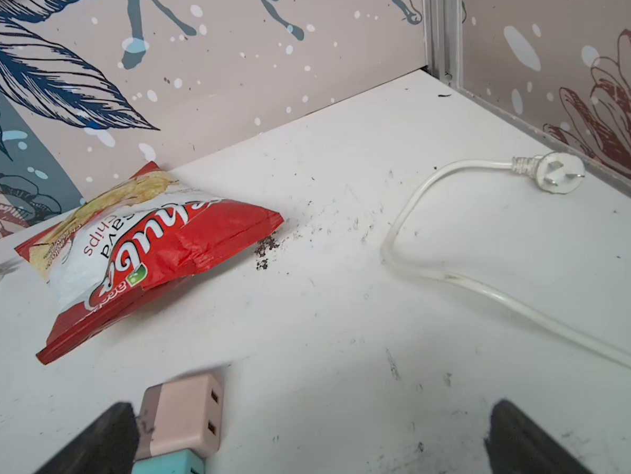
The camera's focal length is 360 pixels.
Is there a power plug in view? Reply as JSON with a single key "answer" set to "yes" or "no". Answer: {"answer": "yes"}
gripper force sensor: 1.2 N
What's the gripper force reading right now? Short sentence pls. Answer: The gripper force reading is 1.2 N.
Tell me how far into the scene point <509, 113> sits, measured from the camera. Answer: Somewhere near 18.1 inches.
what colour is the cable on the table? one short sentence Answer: The cable is white.
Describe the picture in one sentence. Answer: A wrist camera view of a scuffed white surface with a bag of chips, a white cable with a plug, and pink and teal blocks with slots near the gripper fingers, with patterned walls behind.
